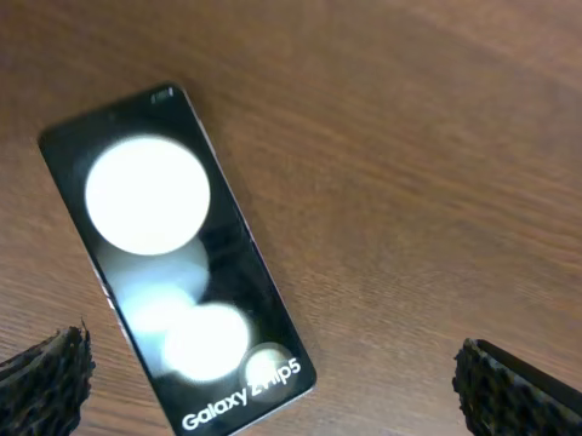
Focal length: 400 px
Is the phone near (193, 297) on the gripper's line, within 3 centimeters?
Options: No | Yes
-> No
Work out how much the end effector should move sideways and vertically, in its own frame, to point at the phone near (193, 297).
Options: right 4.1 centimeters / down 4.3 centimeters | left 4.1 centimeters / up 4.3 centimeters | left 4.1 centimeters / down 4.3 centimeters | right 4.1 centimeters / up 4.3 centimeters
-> left 4.1 centimeters / down 4.3 centimeters
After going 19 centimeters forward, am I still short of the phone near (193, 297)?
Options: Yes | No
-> No
